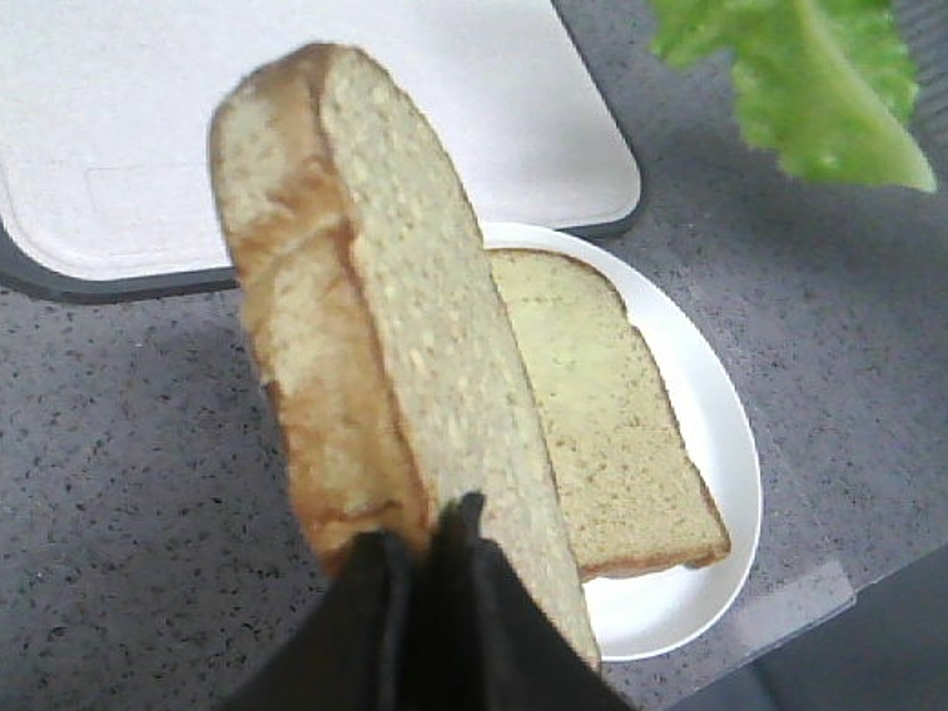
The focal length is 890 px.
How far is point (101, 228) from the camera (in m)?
0.318
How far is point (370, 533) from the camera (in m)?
0.112
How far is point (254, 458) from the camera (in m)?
0.311
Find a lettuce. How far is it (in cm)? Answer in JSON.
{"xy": [824, 73], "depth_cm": 31.1}
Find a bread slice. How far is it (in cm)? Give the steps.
Position in the image: (642, 515)
Edges: (569, 258), (658, 568)
Size in the image = √((658 - 569)² + (568 - 258)²) = 323 px
Actual size ≈ 13.6 cm
Distance from the camera = focal length · actual size / size in the image = 890 · 13.6 / 323 = 37.5 cm
